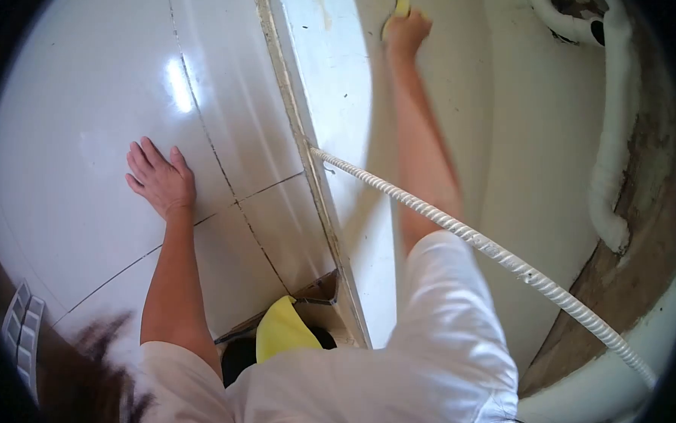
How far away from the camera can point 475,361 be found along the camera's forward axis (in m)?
0.129

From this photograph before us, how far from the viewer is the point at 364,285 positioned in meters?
0.555

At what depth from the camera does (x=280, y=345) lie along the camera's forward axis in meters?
0.431

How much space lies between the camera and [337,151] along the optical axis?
0.358 m

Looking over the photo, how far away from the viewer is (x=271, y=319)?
0.480 metres

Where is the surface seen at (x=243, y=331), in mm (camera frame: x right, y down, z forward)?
(-255, 320, 531)

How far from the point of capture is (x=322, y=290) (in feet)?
2.063

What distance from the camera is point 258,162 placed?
402 mm

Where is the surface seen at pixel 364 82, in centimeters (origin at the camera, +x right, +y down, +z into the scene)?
(4.1, -20.4, 32.9)

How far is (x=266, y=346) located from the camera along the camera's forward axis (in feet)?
1.415

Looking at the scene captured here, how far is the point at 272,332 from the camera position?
455 millimetres

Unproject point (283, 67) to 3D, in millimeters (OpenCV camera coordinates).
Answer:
(-85, -226, 307)
